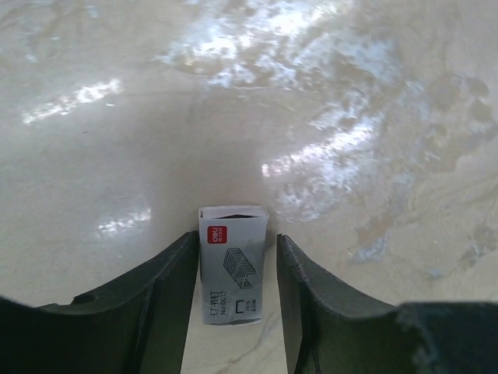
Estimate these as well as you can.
Question: Tell the distance of the fingers tips to the box at pixel x=232, y=231. (Unit: inches)
Answer: 0.5

